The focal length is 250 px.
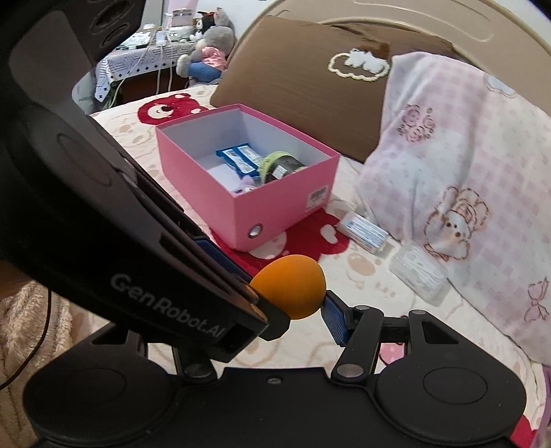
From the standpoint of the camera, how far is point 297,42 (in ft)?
1.813

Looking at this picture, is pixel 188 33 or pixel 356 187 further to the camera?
pixel 188 33

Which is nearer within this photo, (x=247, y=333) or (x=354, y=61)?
(x=247, y=333)

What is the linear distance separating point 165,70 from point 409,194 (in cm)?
133.7

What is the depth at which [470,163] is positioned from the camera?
1.046 ft

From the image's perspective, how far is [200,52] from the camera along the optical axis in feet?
3.256

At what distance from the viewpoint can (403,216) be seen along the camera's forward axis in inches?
15.21

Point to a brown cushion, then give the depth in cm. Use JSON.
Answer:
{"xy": [303, 79], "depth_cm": 54.6}

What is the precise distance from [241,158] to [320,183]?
0.197 meters

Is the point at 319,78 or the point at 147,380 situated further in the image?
the point at 319,78

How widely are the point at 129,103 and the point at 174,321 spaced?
987 millimetres

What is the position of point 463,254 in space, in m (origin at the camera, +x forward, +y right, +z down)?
(0.325, 0.298, 0.024)

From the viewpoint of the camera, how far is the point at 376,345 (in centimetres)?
6.9

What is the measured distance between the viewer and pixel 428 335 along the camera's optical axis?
0.076m

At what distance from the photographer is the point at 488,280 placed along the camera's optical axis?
30.2 cm

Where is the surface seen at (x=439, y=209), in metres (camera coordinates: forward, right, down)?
(0.347, 0.264, -0.048)

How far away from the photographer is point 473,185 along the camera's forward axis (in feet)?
1.053

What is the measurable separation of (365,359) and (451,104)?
1.488ft
